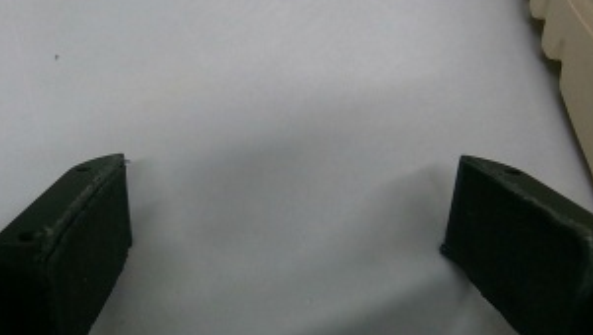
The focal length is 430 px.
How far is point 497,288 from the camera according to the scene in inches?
3.26

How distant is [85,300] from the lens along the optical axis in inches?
2.72

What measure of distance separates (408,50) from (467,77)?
1.9 cm

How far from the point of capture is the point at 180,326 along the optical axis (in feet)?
0.316

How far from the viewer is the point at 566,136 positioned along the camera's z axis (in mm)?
127

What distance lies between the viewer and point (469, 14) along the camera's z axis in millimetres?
144

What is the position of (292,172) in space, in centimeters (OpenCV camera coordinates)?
(-0.1, 0.1, 11.4)

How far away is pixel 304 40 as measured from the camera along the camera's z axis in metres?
0.133

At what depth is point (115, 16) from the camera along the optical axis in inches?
5.16

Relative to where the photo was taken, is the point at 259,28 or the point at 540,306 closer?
the point at 540,306

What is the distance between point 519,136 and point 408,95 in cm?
3.2

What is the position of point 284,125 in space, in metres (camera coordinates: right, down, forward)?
(-0.004, -0.012, 0.120)

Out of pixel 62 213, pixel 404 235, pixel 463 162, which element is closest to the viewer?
pixel 62 213

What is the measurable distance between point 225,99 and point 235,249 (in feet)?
0.143

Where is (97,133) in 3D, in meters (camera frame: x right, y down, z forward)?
(-0.055, -0.010, 0.113)

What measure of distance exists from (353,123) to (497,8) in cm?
6.8

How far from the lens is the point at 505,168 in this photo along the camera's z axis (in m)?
0.088

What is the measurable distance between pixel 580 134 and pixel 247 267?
97 mm

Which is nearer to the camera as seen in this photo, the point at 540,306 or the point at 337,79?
the point at 540,306

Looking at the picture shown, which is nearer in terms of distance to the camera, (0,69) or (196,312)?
(196,312)

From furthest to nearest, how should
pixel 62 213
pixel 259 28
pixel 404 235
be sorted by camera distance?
pixel 259 28 → pixel 404 235 → pixel 62 213

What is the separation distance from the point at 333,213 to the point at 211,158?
0.035 meters

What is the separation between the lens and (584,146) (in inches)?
4.84
